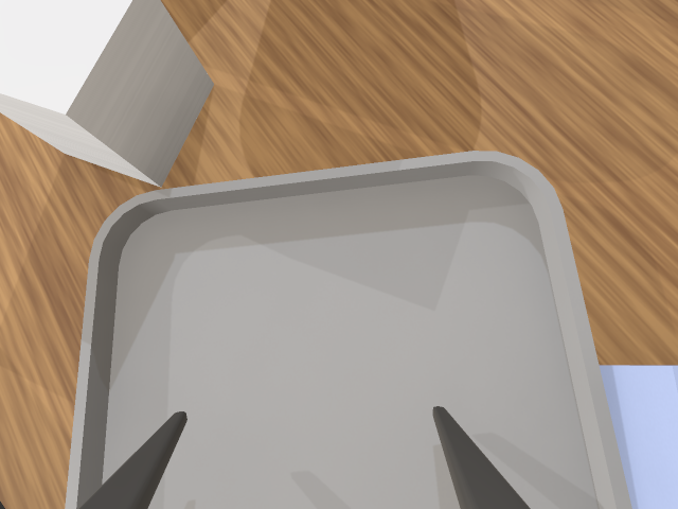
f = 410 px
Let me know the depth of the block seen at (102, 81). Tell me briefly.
Somewhere near 12.4 cm.
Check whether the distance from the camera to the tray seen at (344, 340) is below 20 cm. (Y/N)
Y
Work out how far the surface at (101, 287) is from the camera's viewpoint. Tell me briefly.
Maybe 14.4 cm.
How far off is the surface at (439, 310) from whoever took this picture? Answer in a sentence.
That's 13.6 cm.
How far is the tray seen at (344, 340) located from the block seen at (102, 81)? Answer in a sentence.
It's about 11.1 cm.
